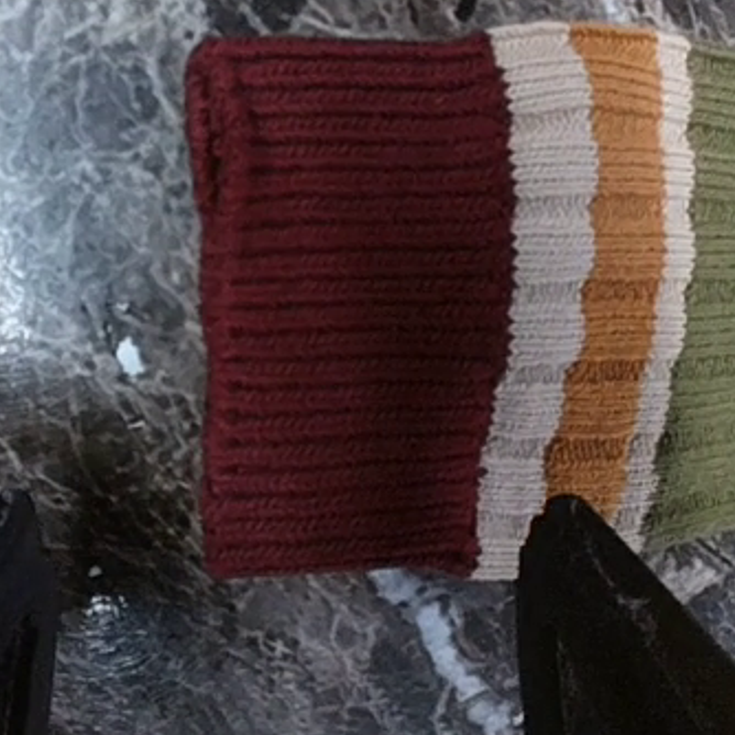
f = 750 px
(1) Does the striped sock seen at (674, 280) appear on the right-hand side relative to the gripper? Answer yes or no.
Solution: Yes.
